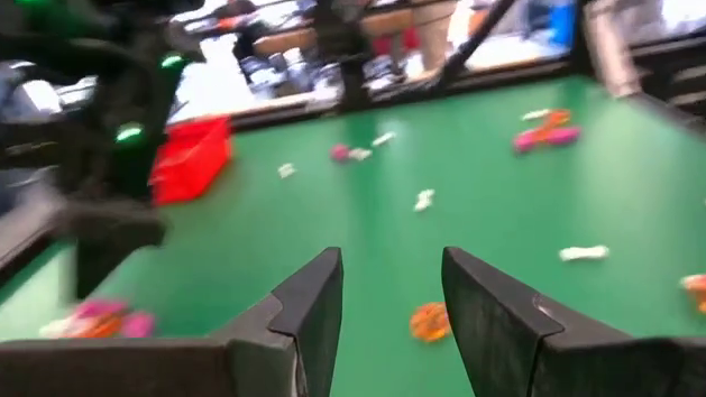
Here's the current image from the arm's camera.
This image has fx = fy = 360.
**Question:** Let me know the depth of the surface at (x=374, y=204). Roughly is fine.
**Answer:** Its depth is about 379mm.

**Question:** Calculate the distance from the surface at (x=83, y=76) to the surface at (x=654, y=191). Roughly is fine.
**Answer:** approx 452mm

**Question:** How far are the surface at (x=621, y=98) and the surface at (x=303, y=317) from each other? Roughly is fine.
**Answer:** approx 598mm

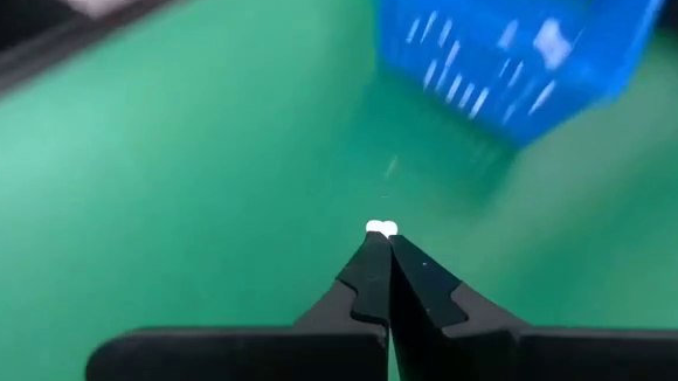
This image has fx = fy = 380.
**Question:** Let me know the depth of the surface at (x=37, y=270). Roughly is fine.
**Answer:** Its depth is about 147mm.

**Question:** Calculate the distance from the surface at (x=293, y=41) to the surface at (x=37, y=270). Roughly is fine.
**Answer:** approx 165mm

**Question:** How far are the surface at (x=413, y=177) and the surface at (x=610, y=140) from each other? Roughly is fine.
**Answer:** approx 125mm

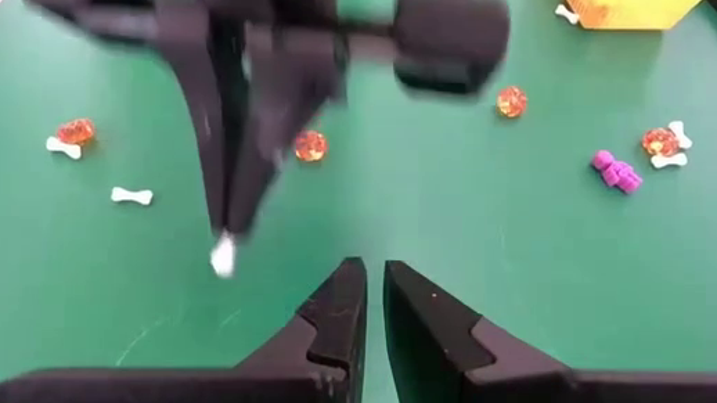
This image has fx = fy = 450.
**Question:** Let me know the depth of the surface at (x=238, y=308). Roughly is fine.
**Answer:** Its depth is about 249mm.

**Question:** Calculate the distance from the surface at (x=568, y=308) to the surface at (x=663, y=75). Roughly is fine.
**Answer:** approx 279mm

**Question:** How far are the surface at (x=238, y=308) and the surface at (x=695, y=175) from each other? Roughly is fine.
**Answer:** approx 343mm

